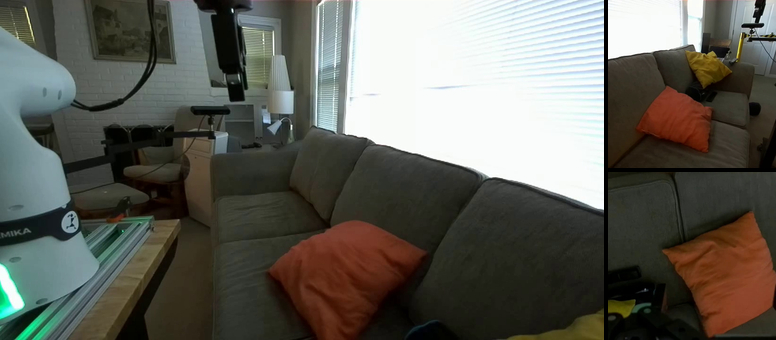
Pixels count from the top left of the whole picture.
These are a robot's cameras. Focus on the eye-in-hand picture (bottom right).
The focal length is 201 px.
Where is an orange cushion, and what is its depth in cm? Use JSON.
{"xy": [729, 274], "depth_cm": 78.5}
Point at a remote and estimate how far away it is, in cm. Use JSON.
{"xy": [628, 274], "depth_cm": 80.6}
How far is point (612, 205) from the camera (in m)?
0.694
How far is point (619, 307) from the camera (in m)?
0.687
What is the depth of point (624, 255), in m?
0.772
